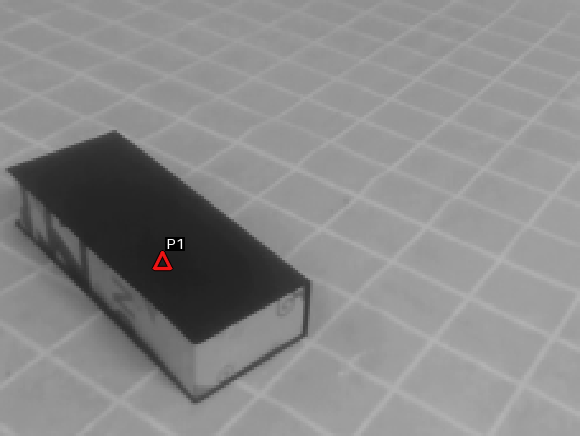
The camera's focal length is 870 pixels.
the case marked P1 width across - 0.073 meters
